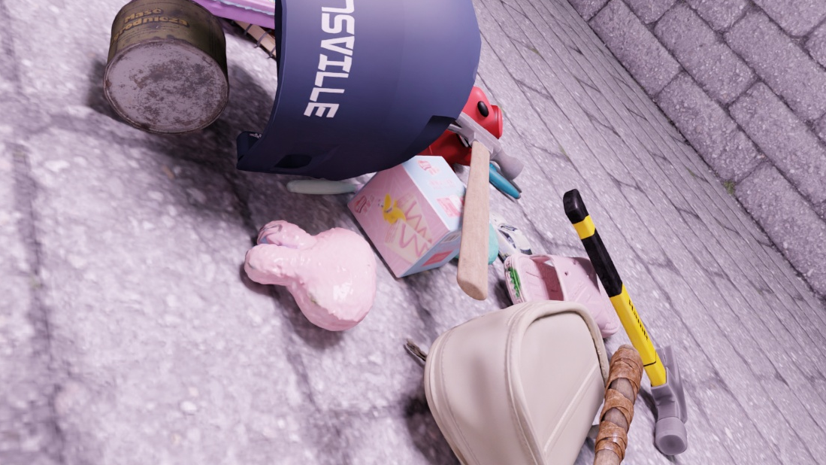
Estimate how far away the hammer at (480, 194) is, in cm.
69.5
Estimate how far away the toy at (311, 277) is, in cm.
55.0
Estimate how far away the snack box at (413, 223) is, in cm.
69.5
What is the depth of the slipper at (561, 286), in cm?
82.7
